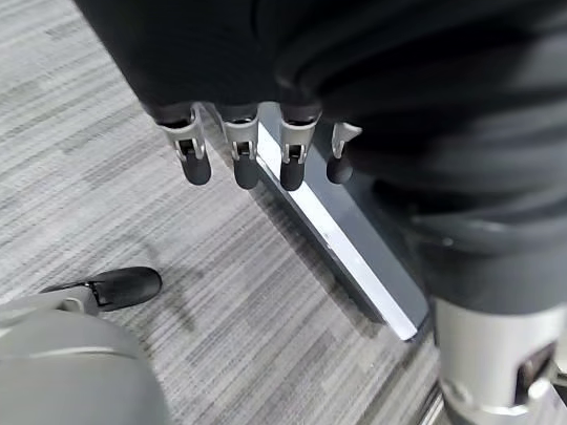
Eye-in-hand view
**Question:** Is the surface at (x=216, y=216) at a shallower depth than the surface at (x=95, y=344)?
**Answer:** no

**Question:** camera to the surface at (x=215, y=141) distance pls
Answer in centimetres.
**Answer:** 67.2 cm

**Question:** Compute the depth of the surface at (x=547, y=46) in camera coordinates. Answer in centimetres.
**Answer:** 4.2 cm

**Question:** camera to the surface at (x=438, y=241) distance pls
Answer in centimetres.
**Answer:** 6.2 cm

